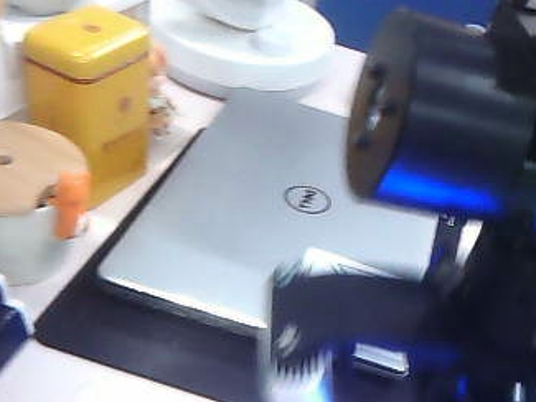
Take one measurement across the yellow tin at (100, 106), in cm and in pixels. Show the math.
Actual size ≈ 8.8 cm
Edge pixels: (28, 106), (147, 106)
Size in pixels = 147 - 28 = 119 px
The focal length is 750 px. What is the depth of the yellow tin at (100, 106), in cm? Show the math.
Depth = focal length * actual size / size in pixels = 750 * 8.8 / 119 = 55.5 cm
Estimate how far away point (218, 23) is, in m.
0.783
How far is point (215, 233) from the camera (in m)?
0.582
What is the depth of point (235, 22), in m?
0.754
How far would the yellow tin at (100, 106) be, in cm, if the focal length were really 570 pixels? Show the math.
Depth = focal length * actual size / size in pixels = 570 * 8.8 / 119 = 42.2 cm
